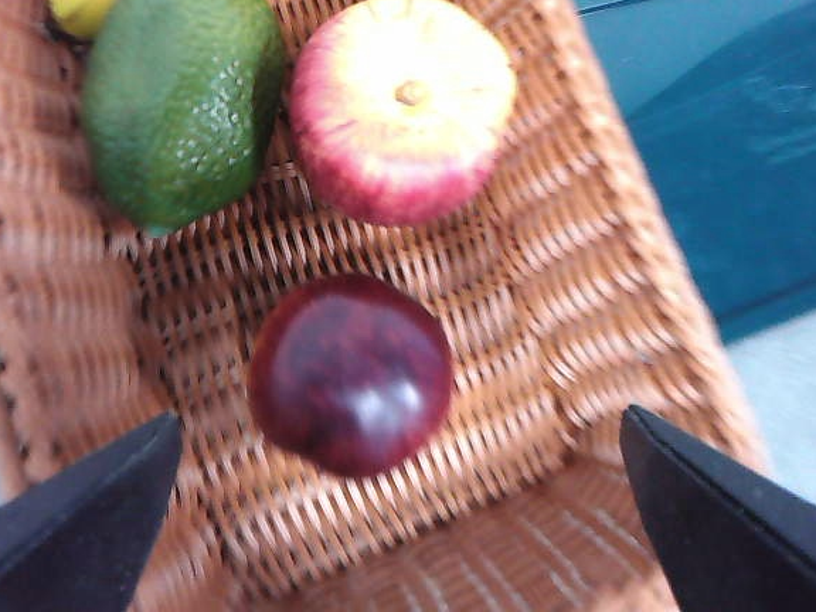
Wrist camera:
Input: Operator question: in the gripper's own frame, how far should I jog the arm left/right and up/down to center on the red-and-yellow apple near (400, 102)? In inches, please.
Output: It's 0.1 inches to the left and 2.1 inches up.
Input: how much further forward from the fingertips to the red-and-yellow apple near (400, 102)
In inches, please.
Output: Still 3.3 inches.
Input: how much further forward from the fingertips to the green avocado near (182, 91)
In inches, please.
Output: Still 3.4 inches.
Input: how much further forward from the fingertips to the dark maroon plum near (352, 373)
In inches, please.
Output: Still 1.8 inches.
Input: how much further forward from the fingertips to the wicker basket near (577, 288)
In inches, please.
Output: Still 4.0 inches.
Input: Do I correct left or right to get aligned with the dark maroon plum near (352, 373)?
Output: Left, as far as I can tell.
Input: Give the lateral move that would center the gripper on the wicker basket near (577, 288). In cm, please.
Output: My estimate is 5.9 centimetres to the right.
